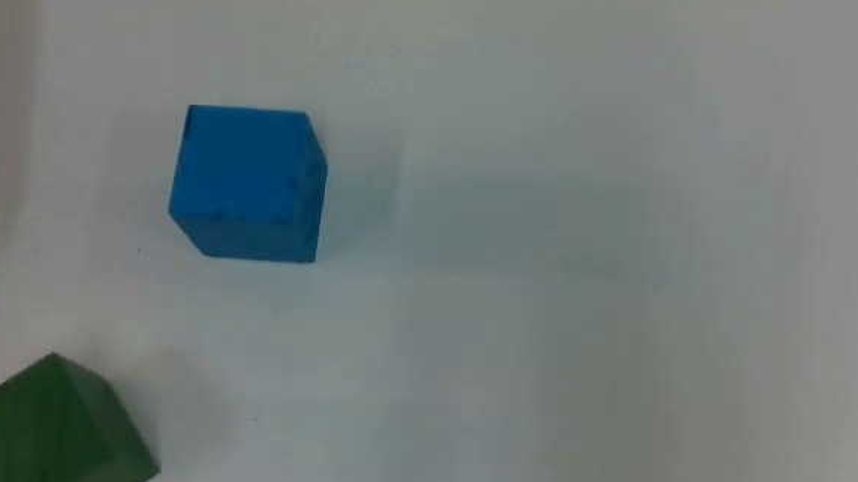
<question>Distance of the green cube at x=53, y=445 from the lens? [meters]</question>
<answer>0.342m or so.</answer>
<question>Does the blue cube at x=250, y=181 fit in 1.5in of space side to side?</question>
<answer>No</answer>
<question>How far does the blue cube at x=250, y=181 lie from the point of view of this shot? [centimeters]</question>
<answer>I'd say 37.0cm.</answer>
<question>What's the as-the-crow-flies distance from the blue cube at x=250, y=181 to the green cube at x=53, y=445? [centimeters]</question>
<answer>Somewhere around 12.6cm.</answer>
